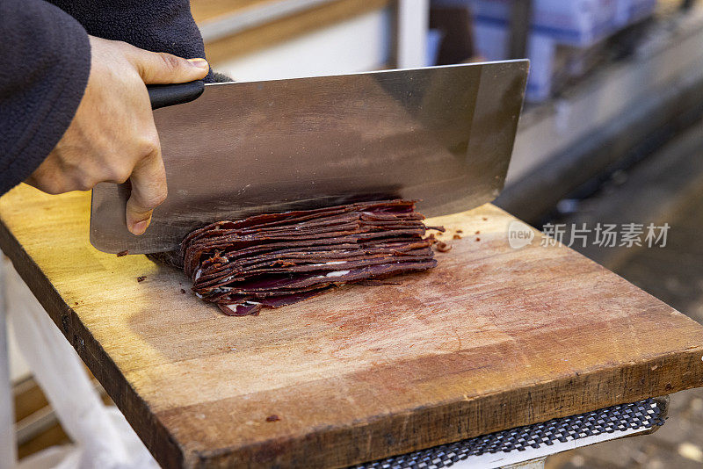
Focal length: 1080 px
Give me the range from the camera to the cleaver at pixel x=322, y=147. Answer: Roughly 29.3 inches.
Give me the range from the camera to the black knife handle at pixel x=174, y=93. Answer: Roughly 26.3 inches.
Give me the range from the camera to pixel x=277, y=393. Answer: Roughly 24.7 inches.
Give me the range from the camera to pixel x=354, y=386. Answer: Roughly 25.0 inches.
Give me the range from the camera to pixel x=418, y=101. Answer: Roughly 29.8 inches.
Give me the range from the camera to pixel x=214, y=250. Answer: Roughly 28.5 inches.
